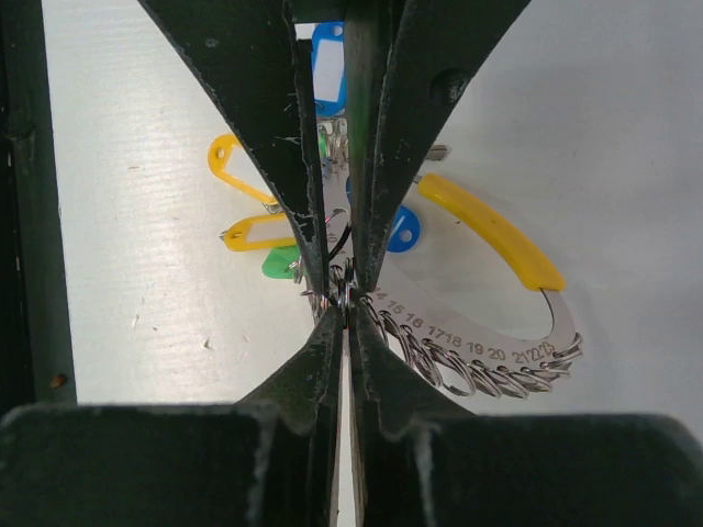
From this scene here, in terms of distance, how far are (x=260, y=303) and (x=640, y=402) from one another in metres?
0.19

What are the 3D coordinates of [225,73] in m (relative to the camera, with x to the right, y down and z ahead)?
(-0.021, -0.032, 0.079)

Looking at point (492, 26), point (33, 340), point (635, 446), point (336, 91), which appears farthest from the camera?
point (33, 340)

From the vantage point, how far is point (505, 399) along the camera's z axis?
225mm

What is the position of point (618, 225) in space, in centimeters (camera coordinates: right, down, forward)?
(12.9, -1.8, 22.7)

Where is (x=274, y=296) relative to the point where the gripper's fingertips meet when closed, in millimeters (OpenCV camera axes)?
(-36, -1, 83)

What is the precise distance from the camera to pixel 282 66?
0.08 m

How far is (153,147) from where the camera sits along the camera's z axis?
23.6cm

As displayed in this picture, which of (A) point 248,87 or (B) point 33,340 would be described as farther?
(B) point 33,340

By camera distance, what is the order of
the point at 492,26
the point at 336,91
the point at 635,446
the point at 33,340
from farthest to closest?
the point at 33,340, the point at 336,91, the point at 492,26, the point at 635,446

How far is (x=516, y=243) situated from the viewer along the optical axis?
0.20 m

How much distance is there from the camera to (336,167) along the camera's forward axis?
19.6 centimetres

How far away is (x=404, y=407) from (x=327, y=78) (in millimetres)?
188

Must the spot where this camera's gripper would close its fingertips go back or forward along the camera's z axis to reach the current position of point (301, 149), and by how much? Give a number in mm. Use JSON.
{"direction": "back", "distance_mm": 52}

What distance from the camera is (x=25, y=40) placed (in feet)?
0.81

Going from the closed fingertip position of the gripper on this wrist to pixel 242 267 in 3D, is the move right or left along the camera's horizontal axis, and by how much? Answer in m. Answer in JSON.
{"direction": "left", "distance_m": 0.052}

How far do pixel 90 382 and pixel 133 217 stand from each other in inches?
3.37

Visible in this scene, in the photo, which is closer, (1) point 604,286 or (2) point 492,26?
(2) point 492,26

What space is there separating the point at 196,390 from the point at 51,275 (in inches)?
3.97

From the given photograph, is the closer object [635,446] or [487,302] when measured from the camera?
[635,446]

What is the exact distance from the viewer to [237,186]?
23.3 cm

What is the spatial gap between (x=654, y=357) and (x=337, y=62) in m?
0.21

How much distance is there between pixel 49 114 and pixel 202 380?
0.524ft

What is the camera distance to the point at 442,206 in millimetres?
222

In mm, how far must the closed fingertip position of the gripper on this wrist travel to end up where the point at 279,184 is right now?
58

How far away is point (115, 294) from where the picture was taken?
23.5 centimetres

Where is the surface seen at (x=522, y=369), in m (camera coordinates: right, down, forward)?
(0.053, 0.033, 0.146)
